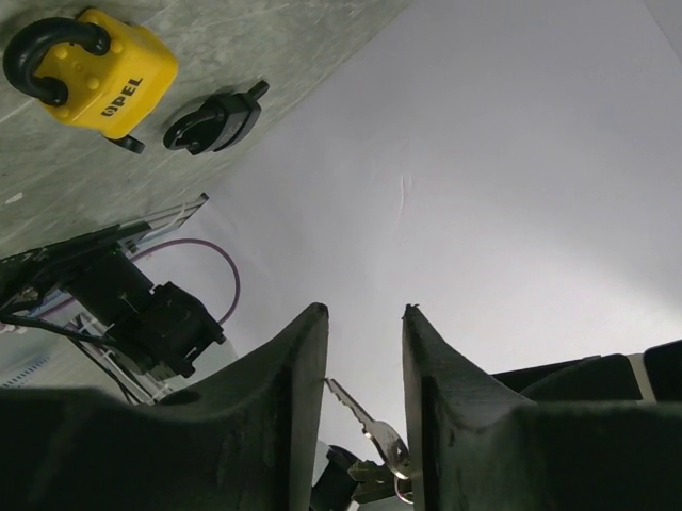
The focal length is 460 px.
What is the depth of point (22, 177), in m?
0.245
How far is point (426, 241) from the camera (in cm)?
77.0
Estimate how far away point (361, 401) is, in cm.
83.3
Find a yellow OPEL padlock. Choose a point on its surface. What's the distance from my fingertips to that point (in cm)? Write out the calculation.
Where the fingertips would meet: at (364, 312), depth ≈ 14.9 cm
Yellow OPEL padlock: at (91, 64), depth ≈ 17.6 cm
Ahead = object depth - fingertip depth = 17.6 - 14.9 = 2.7 cm
Right of the fingertips ≈ -10.7 cm
Down from the fingertips ≈ -9.2 cm
Straight-line distance = √(ahead² + right² + down²) = √(2.7² + (-10.7)² + (-9.2)²) = 14.4 cm
